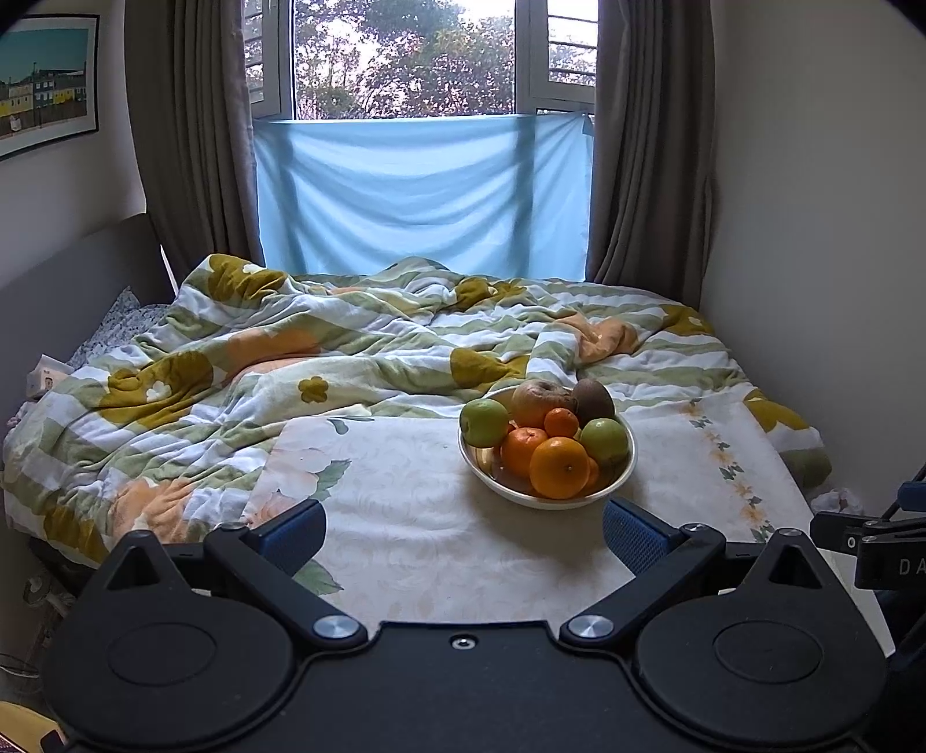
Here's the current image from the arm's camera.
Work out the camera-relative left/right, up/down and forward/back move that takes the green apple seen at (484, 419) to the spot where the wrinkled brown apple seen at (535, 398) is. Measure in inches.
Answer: 2.2 right; 0.8 up; 1.1 forward
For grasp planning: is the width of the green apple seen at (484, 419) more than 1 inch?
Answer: yes
